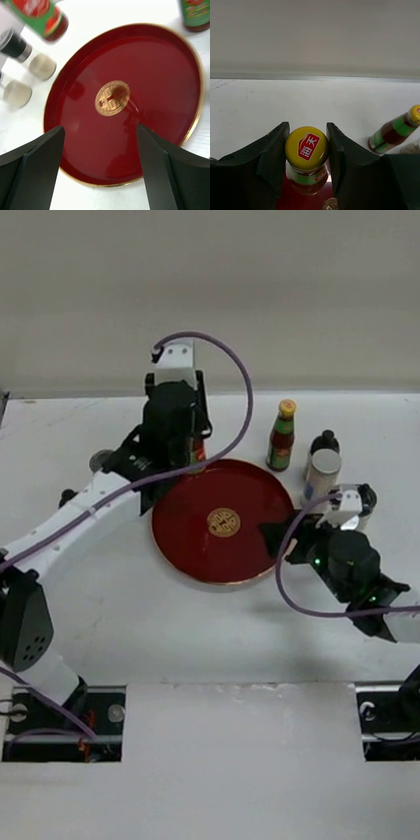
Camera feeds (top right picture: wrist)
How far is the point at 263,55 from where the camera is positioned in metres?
0.486

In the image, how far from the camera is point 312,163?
116 millimetres

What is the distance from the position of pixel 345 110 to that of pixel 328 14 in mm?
254

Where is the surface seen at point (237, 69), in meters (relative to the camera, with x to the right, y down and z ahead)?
(-0.247, -0.113, 0.539)

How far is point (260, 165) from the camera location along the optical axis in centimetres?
7.3

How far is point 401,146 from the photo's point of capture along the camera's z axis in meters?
0.455

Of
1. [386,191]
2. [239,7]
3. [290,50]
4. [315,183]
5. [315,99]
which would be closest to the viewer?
[386,191]

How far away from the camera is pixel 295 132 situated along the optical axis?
5.03 inches

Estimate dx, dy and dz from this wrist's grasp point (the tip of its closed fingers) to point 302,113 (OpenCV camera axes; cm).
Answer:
(-2.9, 0.4, 33.1)

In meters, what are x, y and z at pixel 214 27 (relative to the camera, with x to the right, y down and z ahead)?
(-0.236, -0.181, 0.395)

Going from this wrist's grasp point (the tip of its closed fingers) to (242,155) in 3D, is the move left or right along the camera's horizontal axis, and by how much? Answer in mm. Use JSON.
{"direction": "left", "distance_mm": 27}

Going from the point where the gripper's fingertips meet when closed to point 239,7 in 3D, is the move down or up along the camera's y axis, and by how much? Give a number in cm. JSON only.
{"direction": "up", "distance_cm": 22.3}

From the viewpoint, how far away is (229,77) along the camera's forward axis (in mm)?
525

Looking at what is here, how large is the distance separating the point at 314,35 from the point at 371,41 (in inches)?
5.94

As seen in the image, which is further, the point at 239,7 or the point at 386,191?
the point at 239,7

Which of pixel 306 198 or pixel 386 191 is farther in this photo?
pixel 306 198

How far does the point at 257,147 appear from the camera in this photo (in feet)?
0.291

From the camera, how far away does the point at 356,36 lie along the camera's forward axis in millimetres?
431

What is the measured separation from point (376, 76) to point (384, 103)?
10.7 centimetres

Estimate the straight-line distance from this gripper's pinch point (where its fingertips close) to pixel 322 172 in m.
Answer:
0.042

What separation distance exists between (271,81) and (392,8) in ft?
1.202

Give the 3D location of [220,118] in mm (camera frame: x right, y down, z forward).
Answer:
(-253, 36, 451)

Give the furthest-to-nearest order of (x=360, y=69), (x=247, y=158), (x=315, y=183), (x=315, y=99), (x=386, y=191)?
(x=360, y=69) → (x=315, y=99) → (x=315, y=183) → (x=247, y=158) → (x=386, y=191)

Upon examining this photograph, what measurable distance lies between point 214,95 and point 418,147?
1.789 feet

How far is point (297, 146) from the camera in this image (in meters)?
0.121

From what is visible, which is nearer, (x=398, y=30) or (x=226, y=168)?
(x=226, y=168)

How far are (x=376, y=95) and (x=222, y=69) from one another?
49.1 centimetres
